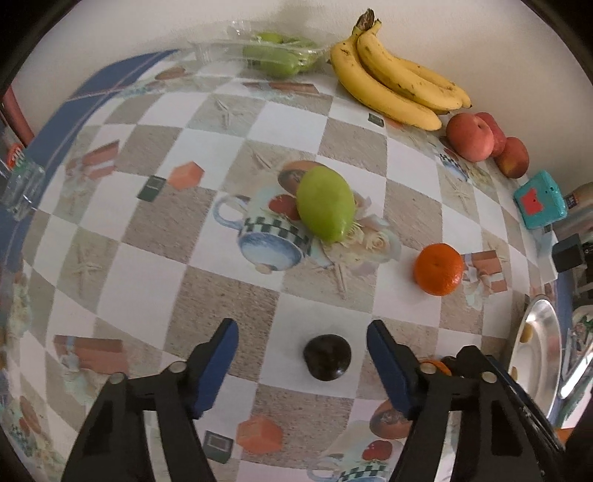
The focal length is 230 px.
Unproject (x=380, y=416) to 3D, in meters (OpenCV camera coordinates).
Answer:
(0.059, 0.114, 0.130)

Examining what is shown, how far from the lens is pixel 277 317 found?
0.468ft

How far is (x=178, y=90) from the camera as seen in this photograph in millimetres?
189

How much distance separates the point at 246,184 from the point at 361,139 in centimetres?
12.4

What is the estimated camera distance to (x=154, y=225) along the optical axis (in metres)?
0.146

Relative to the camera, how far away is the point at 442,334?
0.157 meters

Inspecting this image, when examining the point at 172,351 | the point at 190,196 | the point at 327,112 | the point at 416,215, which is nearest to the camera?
the point at 172,351

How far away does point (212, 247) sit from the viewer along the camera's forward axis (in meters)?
0.149

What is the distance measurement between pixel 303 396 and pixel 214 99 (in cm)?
28.5

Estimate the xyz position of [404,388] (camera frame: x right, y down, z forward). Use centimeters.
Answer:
(3.6, 4.4, 6.4)

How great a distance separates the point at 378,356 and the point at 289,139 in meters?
0.185

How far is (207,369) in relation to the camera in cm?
7.1

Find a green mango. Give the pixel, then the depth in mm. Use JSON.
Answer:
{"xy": [325, 203], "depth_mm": 136}

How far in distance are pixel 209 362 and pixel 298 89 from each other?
28.4 cm

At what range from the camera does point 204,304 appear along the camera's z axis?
5.40 inches

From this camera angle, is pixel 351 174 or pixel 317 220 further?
pixel 351 174

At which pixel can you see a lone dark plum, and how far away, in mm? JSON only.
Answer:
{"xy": [326, 356], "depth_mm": 119}

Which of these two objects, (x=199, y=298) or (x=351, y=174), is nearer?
(x=199, y=298)

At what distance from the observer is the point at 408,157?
0.206 meters
